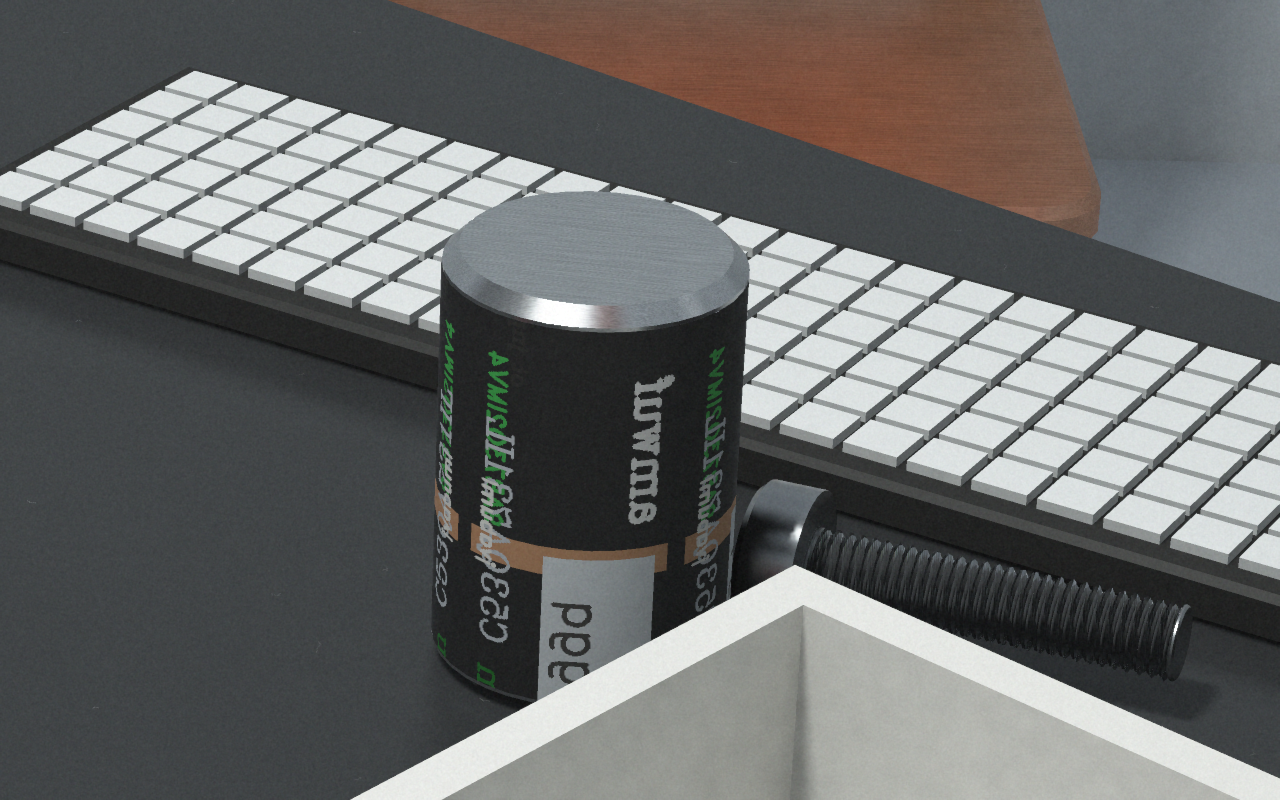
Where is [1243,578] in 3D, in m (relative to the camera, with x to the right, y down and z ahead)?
(0.153, 0.045, 1.186)

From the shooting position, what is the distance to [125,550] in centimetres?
120.3

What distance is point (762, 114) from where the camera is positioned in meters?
2.649

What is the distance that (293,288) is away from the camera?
4.312ft

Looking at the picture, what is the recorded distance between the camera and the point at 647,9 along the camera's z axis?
2.786 metres

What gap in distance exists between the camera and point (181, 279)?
52.04 inches

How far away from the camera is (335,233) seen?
4.408 feet

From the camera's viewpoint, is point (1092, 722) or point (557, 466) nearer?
point (1092, 722)

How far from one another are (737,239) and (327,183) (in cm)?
12.4

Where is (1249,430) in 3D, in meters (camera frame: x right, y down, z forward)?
(0.164, 0.008, 1.255)

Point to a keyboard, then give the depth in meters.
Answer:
[828,344], 1.292 meters

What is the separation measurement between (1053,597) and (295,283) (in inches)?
10.67

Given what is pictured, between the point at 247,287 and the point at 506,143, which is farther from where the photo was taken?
the point at 506,143

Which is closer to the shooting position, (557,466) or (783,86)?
(557,466)

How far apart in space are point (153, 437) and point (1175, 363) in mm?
282

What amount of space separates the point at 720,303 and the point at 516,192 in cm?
28.2

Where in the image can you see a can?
(583, 434)

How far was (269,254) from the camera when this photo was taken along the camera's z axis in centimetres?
133.4

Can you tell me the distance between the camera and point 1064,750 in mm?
998
